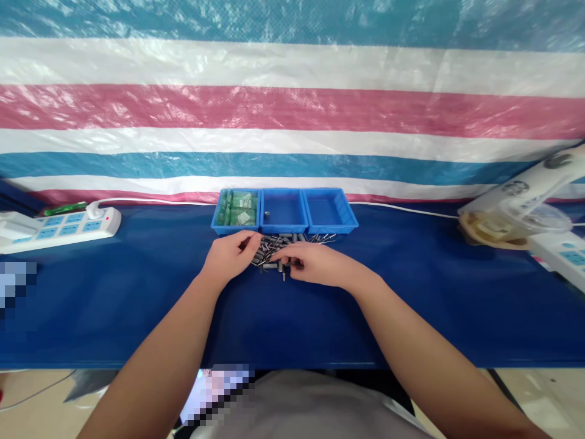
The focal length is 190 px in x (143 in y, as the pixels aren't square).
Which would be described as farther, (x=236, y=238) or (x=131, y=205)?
(x=131, y=205)

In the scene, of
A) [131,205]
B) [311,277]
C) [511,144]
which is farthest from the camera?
[131,205]

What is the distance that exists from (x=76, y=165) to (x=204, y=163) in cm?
26.0

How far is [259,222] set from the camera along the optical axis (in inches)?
15.24

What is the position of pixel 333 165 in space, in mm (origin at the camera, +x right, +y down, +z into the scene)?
(83, -153, 425)

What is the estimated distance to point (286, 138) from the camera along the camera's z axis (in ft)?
1.16

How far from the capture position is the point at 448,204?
1.844 ft

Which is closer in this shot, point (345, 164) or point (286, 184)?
point (345, 164)

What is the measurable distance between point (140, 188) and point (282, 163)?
338mm

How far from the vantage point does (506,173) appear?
477 mm

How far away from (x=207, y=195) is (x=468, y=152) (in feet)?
1.78

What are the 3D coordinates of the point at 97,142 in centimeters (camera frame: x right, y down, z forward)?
(-34.3, -18.0, 29.0)

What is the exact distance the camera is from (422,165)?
0.42 meters

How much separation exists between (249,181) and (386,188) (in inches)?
12.82

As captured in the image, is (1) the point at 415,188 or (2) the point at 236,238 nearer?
(2) the point at 236,238

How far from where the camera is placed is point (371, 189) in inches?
19.74

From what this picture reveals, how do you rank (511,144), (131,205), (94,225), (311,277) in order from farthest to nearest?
(131,205) → (511,144) → (94,225) → (311,277)

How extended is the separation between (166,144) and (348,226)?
40.4 cm

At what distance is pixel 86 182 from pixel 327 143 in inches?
20.98

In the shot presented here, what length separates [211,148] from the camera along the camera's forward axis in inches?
13.66

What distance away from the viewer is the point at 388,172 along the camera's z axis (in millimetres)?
445

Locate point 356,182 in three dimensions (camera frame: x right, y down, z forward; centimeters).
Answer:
(14.9, -11.9, 48.6)

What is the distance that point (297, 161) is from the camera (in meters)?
0.41
